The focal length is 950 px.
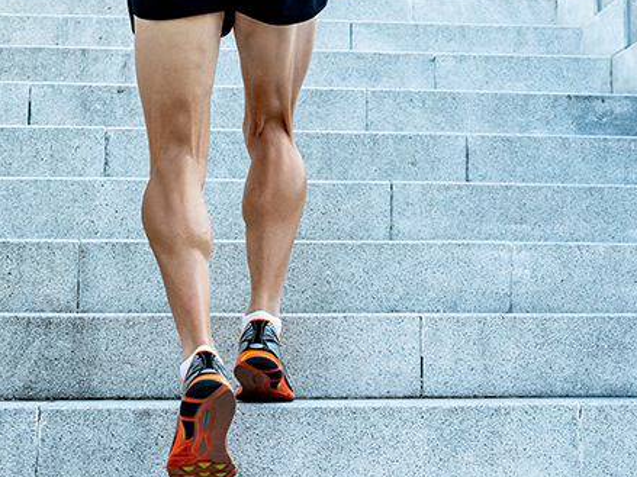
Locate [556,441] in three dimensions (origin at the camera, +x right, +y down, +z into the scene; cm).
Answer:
(55, 47, 226)

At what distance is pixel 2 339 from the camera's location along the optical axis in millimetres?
2345

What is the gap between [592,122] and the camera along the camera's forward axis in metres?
4.00

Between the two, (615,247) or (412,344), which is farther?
(615,247)

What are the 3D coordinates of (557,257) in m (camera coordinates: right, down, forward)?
(0.72, 0.06, 2.91)

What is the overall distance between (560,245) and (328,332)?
89 centimetres

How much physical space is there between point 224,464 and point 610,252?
1.60 metres

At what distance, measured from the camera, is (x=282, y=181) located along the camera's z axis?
2.13 meters

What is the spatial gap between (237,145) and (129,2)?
1.54 meters

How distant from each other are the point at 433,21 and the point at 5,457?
3719mm

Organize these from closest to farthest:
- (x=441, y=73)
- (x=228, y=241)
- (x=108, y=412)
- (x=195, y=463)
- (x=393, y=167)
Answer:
(x=195, y=463)
(x=108, y=412)
(x=228, y=241)
(x=393, y=167)
(x=441, y=73)

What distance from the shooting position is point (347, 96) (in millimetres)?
3900

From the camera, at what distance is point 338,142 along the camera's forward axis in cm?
351

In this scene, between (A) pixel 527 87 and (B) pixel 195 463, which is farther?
(A) pixel 527 87

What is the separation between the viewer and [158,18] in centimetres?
188

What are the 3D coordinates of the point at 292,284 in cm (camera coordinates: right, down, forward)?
(-8, 13, 275)

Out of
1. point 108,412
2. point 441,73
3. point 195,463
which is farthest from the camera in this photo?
point 441,73

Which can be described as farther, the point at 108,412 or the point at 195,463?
the point at 108,412

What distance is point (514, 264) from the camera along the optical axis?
2.88m

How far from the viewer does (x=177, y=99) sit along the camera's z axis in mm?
1912

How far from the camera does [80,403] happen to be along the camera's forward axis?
2.22 m

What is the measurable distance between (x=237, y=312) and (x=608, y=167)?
165cm

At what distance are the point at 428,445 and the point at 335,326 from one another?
1.32 feet
